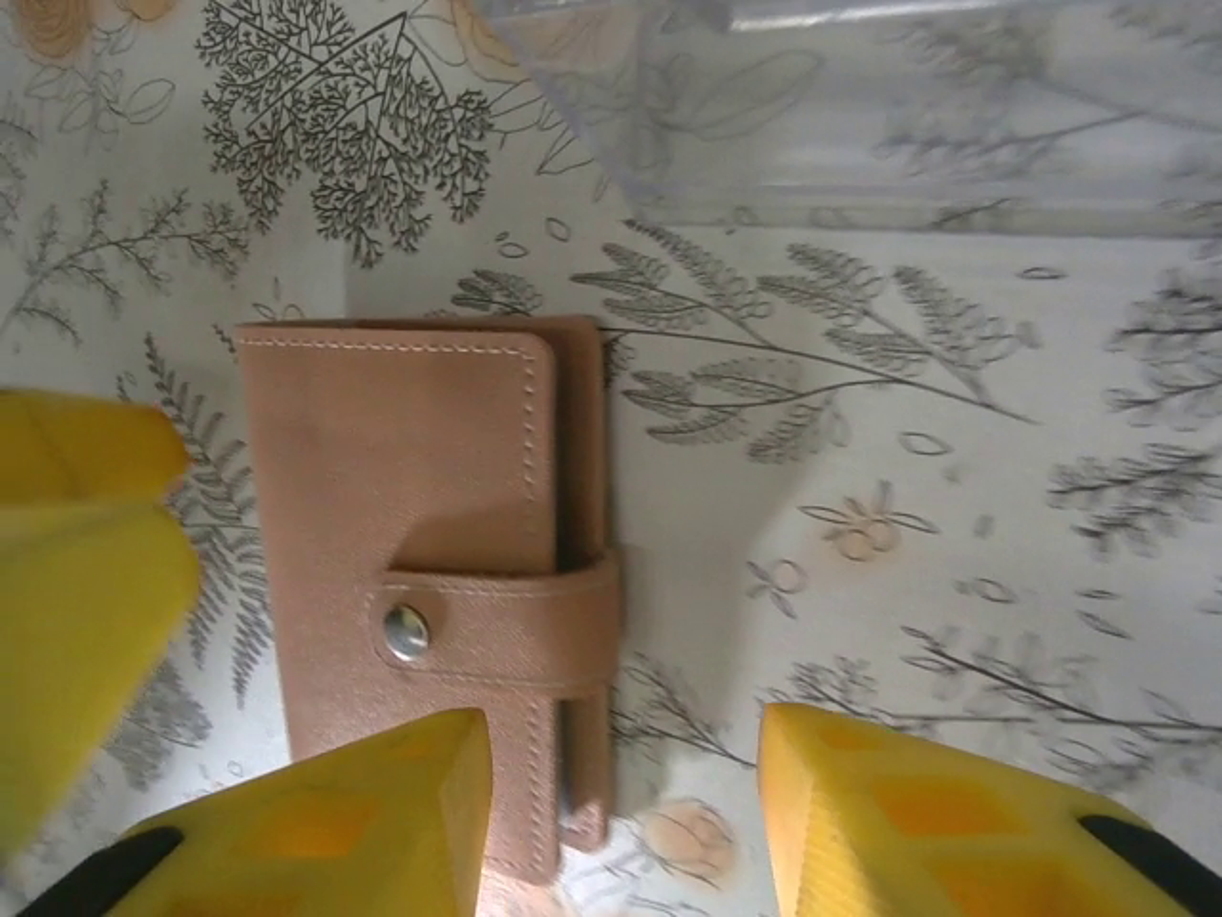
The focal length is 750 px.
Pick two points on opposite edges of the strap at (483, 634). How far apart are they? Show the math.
Actual size ≈ 4.5 cm
Edges: (375, 644), (620, 623)
Apparent size = sqrt((620 - 375)^2 + (644 - 623)^2) = 246 px
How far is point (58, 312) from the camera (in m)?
0.211
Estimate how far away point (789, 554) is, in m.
0.122
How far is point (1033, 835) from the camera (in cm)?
6.0
